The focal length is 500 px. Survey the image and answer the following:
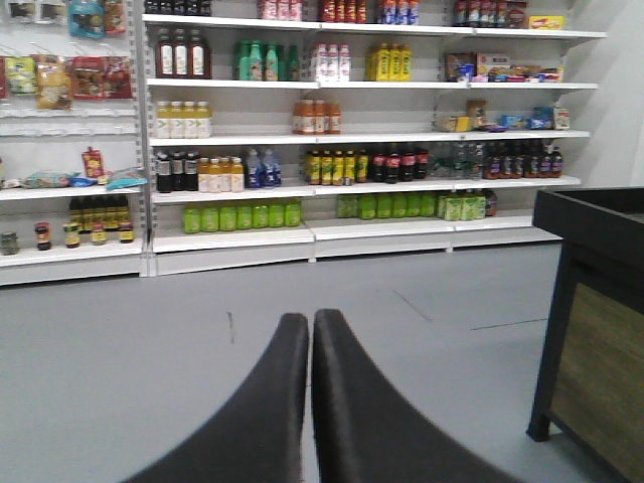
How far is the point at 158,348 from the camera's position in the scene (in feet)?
6.190

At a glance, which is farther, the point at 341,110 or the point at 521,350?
the point at 341,110

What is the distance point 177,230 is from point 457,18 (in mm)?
2026

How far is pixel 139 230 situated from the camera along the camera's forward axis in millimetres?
2788

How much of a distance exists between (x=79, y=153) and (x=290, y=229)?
3.954 ft

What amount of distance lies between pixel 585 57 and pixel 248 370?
293.9cm

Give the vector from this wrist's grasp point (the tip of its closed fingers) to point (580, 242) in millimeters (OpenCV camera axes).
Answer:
(635, 20, 1072)

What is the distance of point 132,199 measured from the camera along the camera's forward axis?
2.790 m

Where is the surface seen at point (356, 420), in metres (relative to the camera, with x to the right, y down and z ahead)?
(0.007, 0.029, 0.073)

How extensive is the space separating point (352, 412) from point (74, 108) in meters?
2.864

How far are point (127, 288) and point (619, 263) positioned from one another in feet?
6.714

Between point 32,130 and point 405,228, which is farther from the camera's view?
point 405,228

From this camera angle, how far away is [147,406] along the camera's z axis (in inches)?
61.40

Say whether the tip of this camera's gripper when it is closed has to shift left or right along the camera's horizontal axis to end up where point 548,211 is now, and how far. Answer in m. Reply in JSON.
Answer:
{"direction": "right", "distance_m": 0.606}

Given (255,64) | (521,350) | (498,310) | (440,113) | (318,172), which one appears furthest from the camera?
(440,113)

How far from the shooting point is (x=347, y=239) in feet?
9.247

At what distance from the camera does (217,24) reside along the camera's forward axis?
2.469 metres

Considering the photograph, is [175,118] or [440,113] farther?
[440,113]

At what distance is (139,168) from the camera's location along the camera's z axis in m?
2.753

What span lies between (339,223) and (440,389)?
1.466 m

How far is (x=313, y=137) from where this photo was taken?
107.10 inches

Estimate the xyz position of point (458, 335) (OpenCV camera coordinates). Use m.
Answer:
(0.595, 0.466, 2.034)

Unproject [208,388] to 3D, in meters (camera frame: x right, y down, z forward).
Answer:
(-0.341, 0.555, 1.651)

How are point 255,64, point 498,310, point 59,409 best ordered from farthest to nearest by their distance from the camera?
point 255,64
point 498,310
point 59,409

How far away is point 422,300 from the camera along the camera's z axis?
2345 mm

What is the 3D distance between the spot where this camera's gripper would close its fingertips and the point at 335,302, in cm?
220.7

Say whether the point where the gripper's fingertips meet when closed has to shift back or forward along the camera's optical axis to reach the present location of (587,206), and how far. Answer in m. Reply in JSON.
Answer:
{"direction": "forward", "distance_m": 1.043}
